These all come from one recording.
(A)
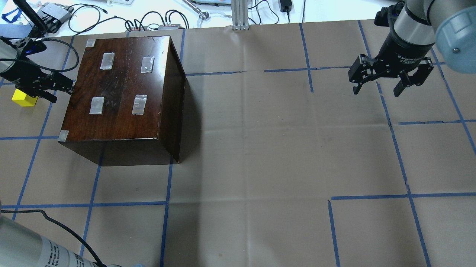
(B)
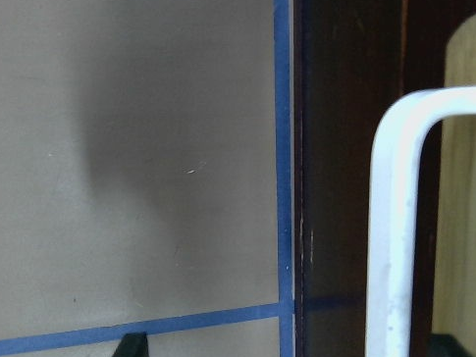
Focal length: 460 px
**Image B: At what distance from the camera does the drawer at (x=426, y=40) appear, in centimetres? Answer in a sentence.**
Looking through the camera, the drawer at (x=426, y=40) is about 17.0 cm away.

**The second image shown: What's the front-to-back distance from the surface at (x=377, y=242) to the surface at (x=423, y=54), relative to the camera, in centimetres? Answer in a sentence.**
The range offset of the surface at (x=423, y=54) beyond the surface at (x=377, y=242) is 3.5 cm.

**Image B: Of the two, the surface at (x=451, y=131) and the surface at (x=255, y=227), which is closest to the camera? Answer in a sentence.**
Of the surface at (x=451, y=131) and the surface at (x=255, y=227), the one in front from the camera's view is the surface at (x=451, y=131).

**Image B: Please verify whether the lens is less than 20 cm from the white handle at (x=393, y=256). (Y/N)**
Y

